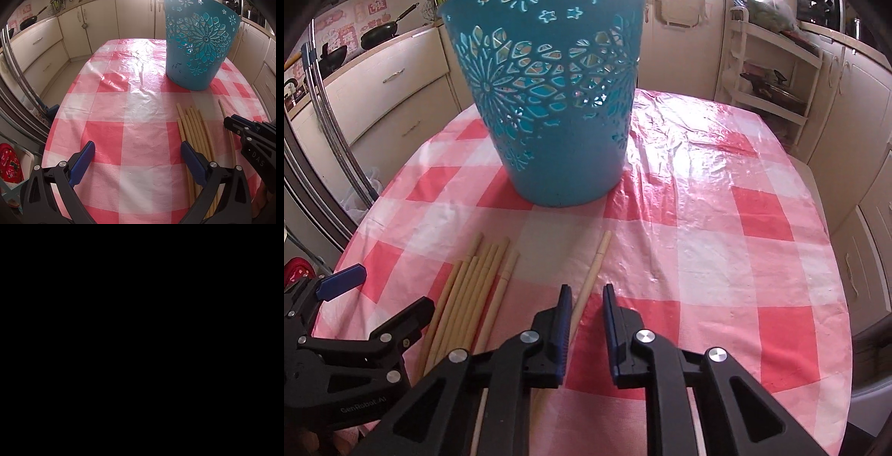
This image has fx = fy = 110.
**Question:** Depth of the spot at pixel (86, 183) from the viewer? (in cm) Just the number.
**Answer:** 9.0

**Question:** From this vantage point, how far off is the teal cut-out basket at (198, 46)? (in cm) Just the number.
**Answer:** 10.2

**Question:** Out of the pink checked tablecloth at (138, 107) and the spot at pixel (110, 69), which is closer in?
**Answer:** pink checked tablecloth at (138, 107)

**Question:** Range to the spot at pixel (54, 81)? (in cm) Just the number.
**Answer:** 93.0

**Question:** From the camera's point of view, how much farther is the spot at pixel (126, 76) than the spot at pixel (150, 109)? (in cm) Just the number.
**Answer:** 4.5

